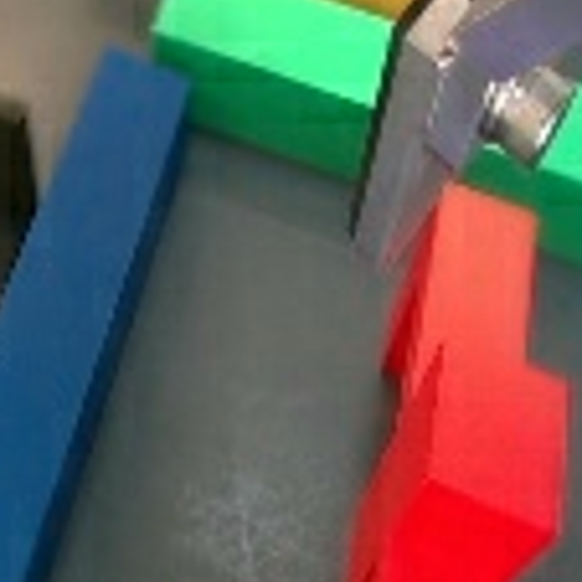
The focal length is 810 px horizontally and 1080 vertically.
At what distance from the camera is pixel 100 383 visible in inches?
10.76

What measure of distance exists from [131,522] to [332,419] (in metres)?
0.078

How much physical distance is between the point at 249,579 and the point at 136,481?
0.151 ft

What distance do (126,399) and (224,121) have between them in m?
0.101

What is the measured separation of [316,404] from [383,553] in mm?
85

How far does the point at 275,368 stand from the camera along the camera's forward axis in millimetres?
307

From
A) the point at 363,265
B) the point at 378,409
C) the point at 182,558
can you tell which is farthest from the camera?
the point at 363,265

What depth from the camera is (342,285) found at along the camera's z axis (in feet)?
1.068

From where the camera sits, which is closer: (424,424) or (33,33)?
(424,424)

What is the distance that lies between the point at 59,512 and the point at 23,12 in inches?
7.31

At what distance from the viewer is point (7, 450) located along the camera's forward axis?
0.241m

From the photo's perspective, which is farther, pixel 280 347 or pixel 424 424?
pixel 280 347

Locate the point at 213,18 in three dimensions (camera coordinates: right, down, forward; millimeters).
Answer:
(-31, -83, 320)

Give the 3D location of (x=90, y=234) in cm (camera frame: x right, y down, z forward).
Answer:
(-7.0, -1.5, 27.4)

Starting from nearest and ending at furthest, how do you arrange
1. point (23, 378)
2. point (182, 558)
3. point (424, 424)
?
point (424, 424) → point (23, 378) → point (182, 558)

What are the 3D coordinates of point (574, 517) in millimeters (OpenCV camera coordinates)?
(98, 59, 306)

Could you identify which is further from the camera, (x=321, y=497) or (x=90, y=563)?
(x=321, y=497)

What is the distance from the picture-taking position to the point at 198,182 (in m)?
0.333

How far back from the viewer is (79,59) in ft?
1.144

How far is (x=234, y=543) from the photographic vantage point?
281 mm

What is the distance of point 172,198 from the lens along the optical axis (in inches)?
12.65

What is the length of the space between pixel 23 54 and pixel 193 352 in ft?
0.440

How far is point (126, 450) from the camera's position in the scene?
0.936 feet
